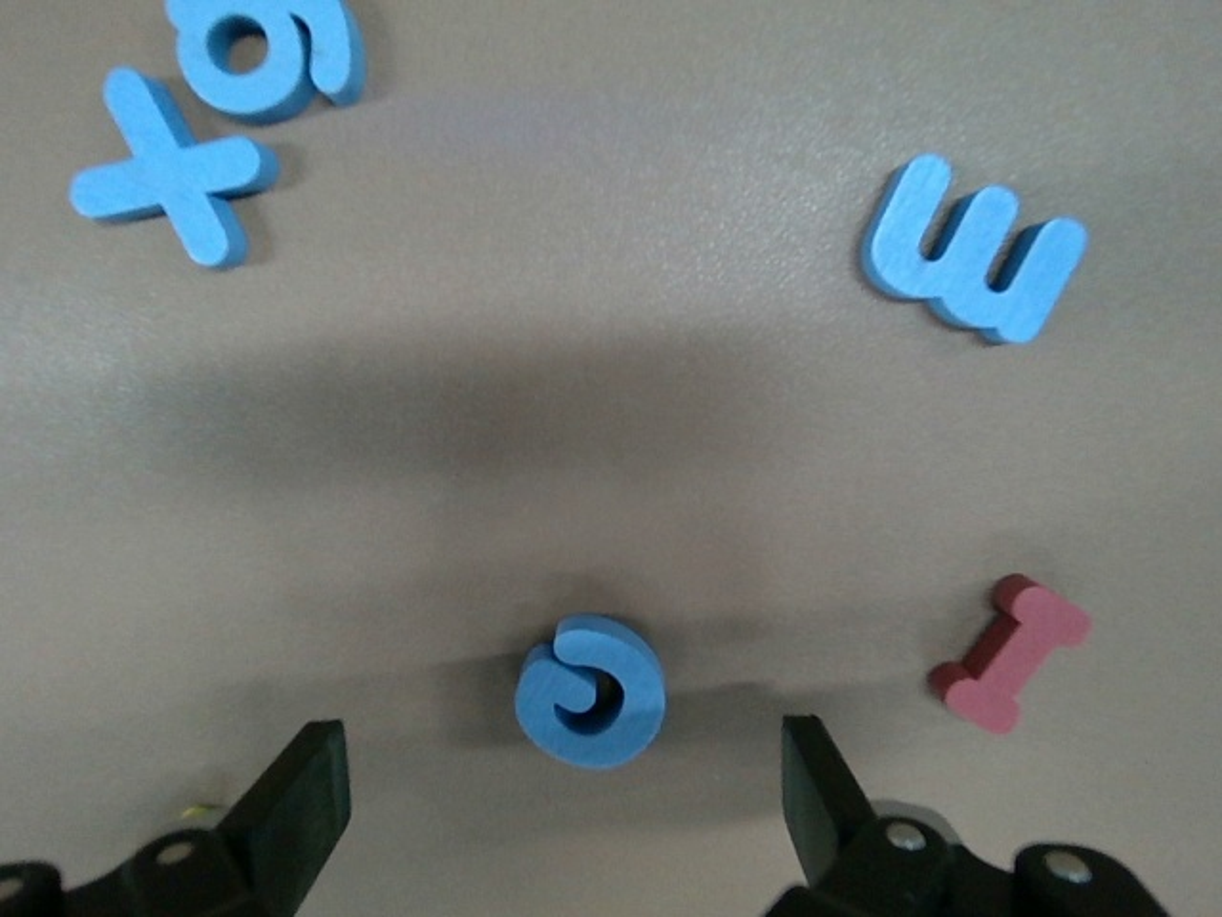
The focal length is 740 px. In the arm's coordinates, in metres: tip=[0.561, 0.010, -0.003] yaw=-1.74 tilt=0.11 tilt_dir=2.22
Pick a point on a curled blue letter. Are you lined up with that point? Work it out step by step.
Curled blue letter: at (587, 725)
Where the gripper would land: (566, 730)
Offset right in the image ≈ 0.005 m
Offset up in the image ≈ 0.001 m
Image right, in the arm's axes = (cos(yaw), sin(yaw)) = (cos(-1.74), sin(-1.74)) = (-0.168, -0.986)
Image up, in the arm's axes = (-sin(yaw), cos(yaw)) = (0.986, -0.168)
Move = offset right × image right + offset up × image up = 0.005 × (-0.168, -0.986) + 0.001 × (0.986, -0.168) = (0.000, -0.005) m
New position = tip + move = (0.561, 0.010) + (0.000, -0.005) = (0.561, 0.005) m
Length of the move = √(0.000² + (-0.005)²) = 0.005 m
Lined up (within 0.02 m)? 0.005 < 0.02, so yes
